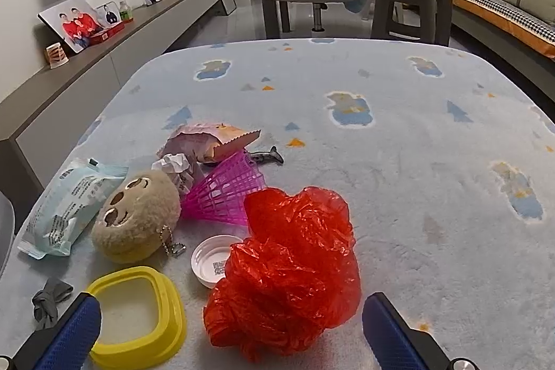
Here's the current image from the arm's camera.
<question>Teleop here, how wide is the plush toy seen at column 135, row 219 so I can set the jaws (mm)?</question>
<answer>My estimate is 73 mm.</answer>
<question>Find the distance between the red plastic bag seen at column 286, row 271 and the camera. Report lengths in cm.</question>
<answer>Depth: 14.9 cm.</answer>
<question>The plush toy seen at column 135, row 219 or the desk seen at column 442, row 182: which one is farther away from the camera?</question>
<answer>My answer is the desk.</answer>
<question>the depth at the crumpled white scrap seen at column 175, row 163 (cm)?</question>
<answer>Close to 26.3 cm.</answer>
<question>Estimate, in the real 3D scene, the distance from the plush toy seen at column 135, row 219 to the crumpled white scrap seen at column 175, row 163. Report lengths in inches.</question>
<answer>Around 2.8 in, point to point.</answer>
